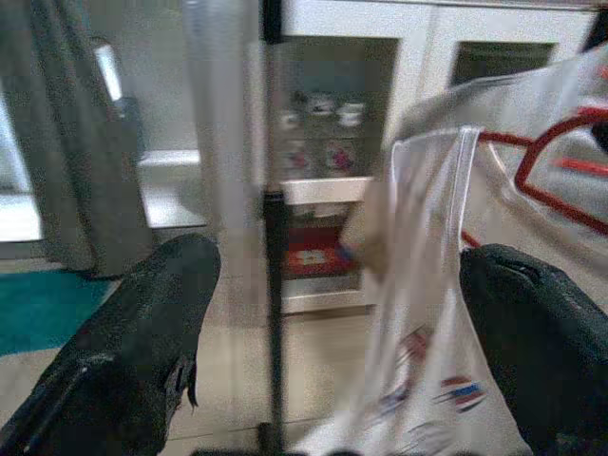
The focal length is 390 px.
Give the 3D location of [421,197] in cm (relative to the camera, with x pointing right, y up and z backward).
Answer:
(11.7, 3.3, -39.5)

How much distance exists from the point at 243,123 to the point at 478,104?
1.878ft

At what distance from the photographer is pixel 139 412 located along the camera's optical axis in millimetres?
64

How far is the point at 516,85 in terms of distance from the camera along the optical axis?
33.9 cm

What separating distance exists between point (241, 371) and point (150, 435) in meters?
0.950

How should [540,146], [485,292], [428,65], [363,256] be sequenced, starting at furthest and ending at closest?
[428,65] → [363,256] → [540,146] → [485,292]

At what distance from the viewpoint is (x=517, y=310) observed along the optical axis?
78 mm

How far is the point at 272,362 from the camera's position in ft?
1.524

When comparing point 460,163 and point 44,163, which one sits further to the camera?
point 44,163

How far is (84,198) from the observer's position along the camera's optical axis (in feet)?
3.218

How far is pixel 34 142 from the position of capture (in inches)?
35.22

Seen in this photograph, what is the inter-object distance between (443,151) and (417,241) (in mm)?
95

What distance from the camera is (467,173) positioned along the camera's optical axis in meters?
0.354

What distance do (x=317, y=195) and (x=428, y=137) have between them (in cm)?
51.7

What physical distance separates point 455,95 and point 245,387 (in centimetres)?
79.8

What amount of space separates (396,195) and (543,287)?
0.371 m

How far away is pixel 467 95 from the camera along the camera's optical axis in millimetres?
367

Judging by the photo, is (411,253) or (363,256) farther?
(363,256)

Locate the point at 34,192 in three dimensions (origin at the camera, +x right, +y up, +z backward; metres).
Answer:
(-0.675, 0.094, -0.959)

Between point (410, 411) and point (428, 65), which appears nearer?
point (410, 411)

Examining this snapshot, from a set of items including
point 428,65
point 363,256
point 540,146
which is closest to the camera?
point 540,146

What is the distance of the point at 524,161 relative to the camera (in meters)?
0.330

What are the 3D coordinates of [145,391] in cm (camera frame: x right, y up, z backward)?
(-2.6, -2.7, -6.4)
